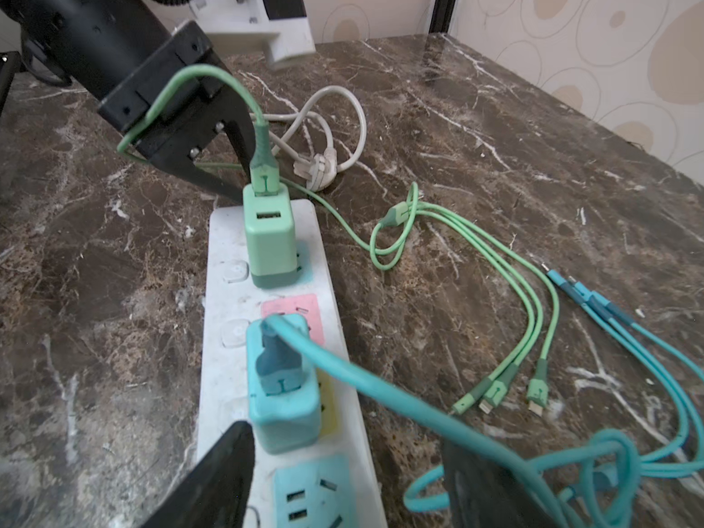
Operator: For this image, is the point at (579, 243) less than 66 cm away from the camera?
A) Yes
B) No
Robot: A
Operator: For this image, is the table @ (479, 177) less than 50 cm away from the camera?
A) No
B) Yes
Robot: B
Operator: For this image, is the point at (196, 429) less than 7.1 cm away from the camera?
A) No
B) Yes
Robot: A
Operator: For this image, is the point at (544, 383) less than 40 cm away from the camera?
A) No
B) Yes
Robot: B
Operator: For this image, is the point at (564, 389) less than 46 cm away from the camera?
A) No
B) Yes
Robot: B
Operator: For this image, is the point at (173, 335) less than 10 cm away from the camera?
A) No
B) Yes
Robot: A
